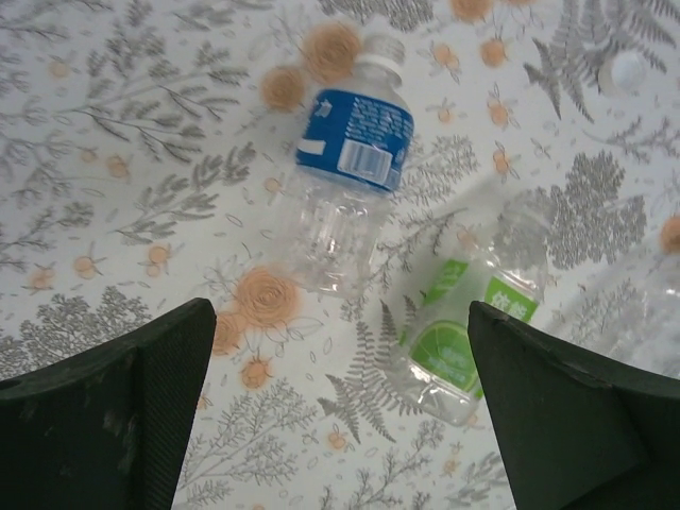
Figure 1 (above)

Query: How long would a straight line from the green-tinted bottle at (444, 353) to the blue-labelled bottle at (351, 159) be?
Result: approximately 5.1 inches
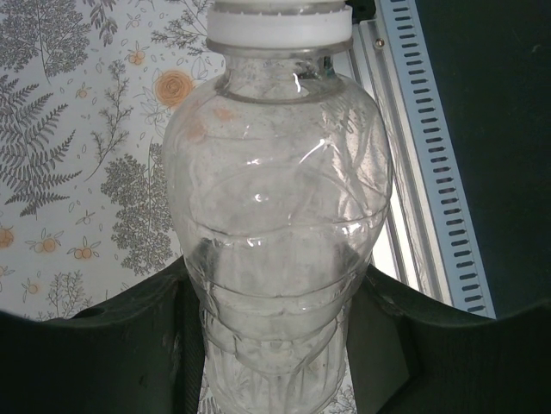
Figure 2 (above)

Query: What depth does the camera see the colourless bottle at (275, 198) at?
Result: approximately 2.8 inches
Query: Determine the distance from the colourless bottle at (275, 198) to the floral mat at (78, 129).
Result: approximately 13.4 inches
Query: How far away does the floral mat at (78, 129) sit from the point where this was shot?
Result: approximately 13.4 inches
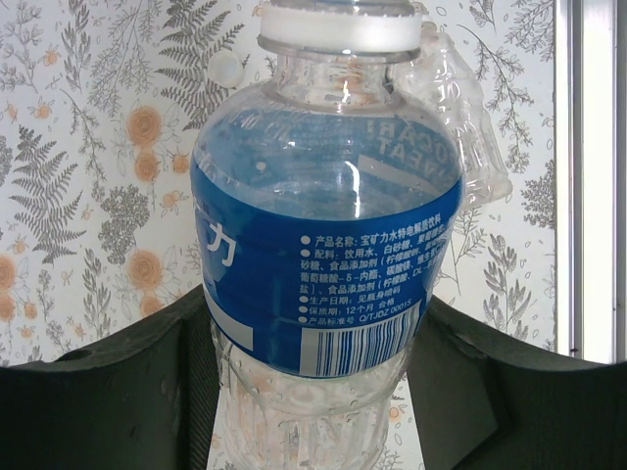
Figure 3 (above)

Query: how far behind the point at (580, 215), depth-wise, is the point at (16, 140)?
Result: approximately 5.2 inches
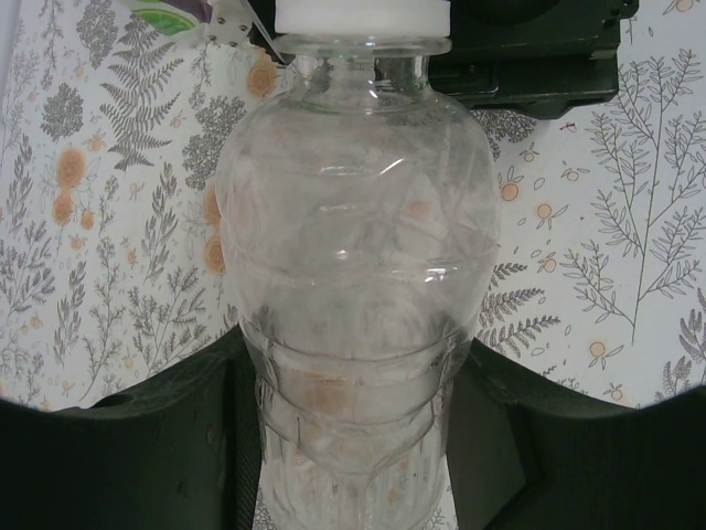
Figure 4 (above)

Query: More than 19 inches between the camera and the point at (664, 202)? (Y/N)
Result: N
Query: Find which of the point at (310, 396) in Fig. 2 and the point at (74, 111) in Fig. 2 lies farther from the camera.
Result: the point at (74, 111) in Fig. 2
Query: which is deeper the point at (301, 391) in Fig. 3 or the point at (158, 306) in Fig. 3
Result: the point at (158, 306) in Fig. 3
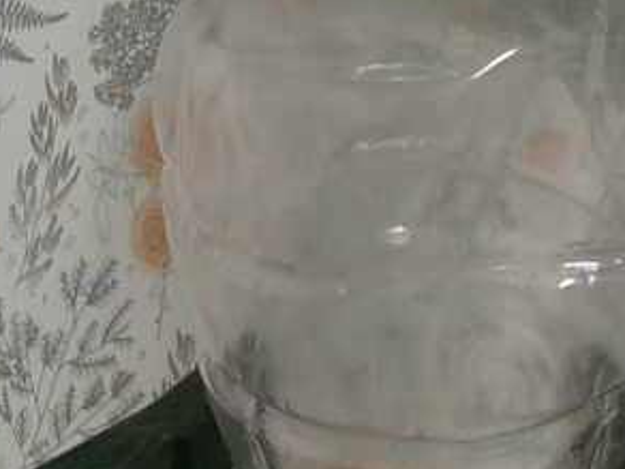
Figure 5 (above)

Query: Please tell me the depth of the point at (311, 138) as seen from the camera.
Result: approximately 3.8 inches
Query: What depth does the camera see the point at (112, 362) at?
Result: approximately 14.9 inches
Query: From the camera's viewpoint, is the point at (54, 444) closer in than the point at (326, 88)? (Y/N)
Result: N
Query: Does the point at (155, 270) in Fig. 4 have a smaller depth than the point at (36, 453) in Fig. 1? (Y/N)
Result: N
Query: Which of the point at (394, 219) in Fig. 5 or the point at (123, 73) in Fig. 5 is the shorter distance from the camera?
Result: the point at (394, 219) in Fig. 5
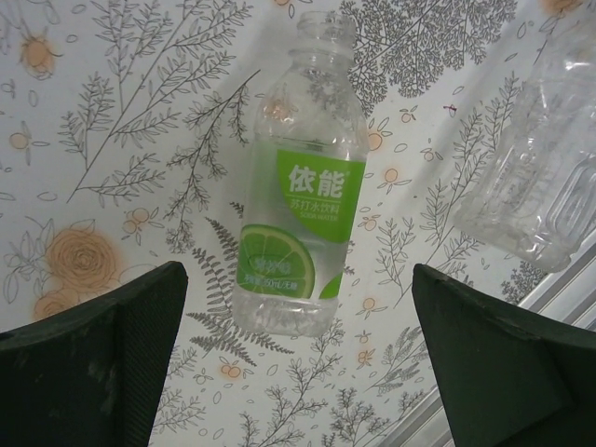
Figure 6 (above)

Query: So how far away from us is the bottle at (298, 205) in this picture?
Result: approximately 6.8 inches
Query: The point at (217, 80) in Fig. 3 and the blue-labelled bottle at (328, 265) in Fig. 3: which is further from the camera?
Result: the point at (217, 80) in Fig. 3
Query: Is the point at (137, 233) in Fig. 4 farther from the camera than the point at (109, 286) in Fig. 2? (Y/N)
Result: Y
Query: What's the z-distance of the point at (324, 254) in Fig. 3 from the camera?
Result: approximately 2.6 inches
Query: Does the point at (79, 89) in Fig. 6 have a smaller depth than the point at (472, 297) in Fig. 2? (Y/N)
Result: Y
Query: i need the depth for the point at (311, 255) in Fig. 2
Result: approximately 3.0 inches
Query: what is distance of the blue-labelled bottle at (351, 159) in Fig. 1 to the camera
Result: approximately 9.1 inches
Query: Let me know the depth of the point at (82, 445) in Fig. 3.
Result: approximately 2.4 inches
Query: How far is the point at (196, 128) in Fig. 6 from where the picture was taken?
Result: approximately 8.4 inches
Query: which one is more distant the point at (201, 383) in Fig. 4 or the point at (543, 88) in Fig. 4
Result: the point at (543, 88) in Fig. 4
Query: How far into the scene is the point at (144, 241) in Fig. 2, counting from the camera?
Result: approximately 12.9 inches
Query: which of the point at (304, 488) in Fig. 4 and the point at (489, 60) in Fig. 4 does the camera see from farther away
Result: the point at (489, 60) in Fig. 4
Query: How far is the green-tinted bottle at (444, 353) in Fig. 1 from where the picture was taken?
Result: approximately 10.1 inches
